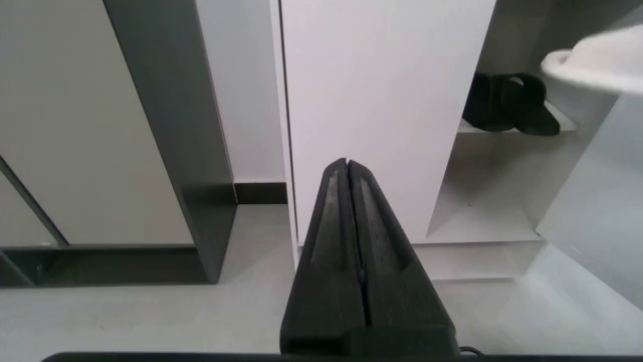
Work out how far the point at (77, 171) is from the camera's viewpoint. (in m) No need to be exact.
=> Approximately 0.50 meters
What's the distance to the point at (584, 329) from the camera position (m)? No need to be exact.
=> Approximately 0.62 meters
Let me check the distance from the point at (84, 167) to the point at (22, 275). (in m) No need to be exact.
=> Approximately 0.36 meters
